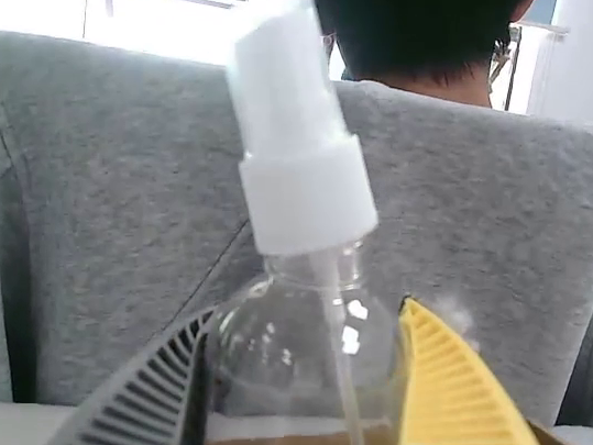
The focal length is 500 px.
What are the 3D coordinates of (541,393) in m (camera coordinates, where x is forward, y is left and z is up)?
(0.292, -0.141, -0.098)

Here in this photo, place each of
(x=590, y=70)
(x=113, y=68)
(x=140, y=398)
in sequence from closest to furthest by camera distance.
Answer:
(x=140, y=398) < (x=113, y=68) < (x=590, y=70)

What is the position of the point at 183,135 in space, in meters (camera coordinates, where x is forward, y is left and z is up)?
(0.251, 0.058, 0.044)

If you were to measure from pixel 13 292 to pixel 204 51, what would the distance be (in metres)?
2.541

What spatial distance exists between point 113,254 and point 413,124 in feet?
0.561

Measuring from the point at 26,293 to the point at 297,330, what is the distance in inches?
8.82

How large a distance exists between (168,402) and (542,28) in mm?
3107

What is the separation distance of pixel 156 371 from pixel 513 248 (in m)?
0.234

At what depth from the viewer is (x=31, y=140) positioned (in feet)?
0.816

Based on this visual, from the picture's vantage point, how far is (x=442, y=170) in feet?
0.862

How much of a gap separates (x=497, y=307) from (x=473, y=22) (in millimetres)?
217

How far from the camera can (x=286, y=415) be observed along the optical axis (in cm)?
9.8

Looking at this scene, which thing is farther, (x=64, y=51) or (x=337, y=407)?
(x=64, y=51)

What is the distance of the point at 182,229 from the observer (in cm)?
26.0

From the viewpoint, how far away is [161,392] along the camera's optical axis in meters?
0.091

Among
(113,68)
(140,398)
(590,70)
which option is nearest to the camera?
(140,398)

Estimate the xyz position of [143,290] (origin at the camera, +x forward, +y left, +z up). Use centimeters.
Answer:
(26.6, 8.2, -3.7)

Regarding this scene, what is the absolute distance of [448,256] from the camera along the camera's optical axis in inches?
10.83

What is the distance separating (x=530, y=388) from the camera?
0.290m

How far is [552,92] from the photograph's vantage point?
270.1 centimetres

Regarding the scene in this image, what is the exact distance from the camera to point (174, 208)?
257 mm

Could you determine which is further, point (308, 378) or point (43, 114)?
point (43, 114)

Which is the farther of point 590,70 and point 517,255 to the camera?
point 590,70
